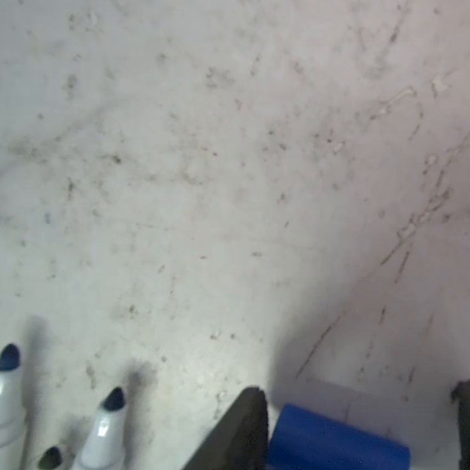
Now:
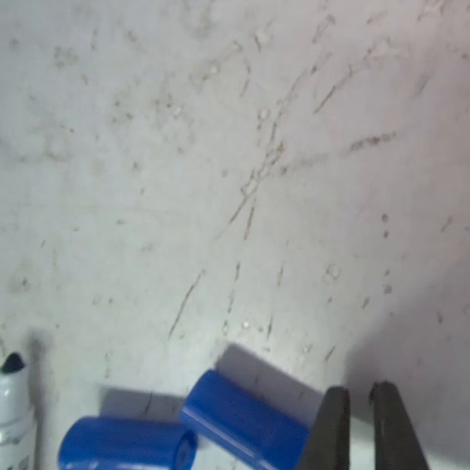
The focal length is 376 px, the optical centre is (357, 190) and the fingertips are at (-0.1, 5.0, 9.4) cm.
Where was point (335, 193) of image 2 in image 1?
out of view
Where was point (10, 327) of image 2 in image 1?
[105, 356]
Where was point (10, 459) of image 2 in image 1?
out of view
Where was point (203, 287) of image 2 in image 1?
[342, 329]
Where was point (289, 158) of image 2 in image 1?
[453, 207]
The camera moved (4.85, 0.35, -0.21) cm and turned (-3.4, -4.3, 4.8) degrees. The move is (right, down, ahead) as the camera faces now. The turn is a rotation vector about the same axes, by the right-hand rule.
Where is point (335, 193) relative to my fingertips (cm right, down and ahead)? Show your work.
In image 1: out of view, so can't triangulate
Depth by eye ~ 9.3 cm
Right of the camera = (x - centre x) * depth / focal length = (335 - 357) * 9.3 / 376 = -0.5 cm
Down from the camera = (y - centre y) * depth / focal length = (193 - 190) * 9.3 / 376 = 0.1 cm
Offset = (right, down, depth) - fingertips = (-0.5, 0.1, 9.3) - (-0.1, 5.0, 9.4) = (-0.4, -4.9, -0.1) cm
Between the fingers? no
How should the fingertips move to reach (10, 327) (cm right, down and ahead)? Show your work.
In image 1: (105, 356)
Lens distortion: small
Without the rotation = (105, 356) rotated by (3.4, 4.3, -4.8) degrees = (162, 341)
Disparity in x = 162 - 10 = 152 px
Pixels from centre = 162 - 357 = -195 px
Depth = (focal length * move right - pixels from centre * move ahead) / disparity = (376 * 4.85 - (-195) * (-0.21)) / 152 = (1823.6 - 40.95) / 152 = 1782.65 / 152 = 11.7 cm
Right of the camera ~ -10.9 cm
Down from the camera ~ 4.0 cm
Offset = (right, down, depth) - fingertips = (-10.9, 4.0, 11.7) - (-0.1, 5.0, 9.4) = (-10.8, -1.0, 2.3) cm
Between the fingers? no
